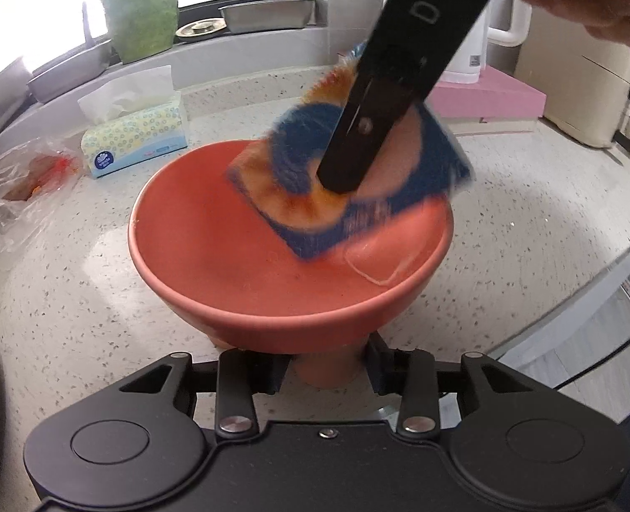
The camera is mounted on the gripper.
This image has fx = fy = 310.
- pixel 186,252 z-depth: 14.6 centimeters
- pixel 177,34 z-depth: 35.8 centimeters
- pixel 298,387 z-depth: 15.8 centimeters
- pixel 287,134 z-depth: 12.9 centimeters
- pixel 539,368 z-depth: 87.9 centimeters
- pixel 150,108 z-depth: 30.2 centimeters
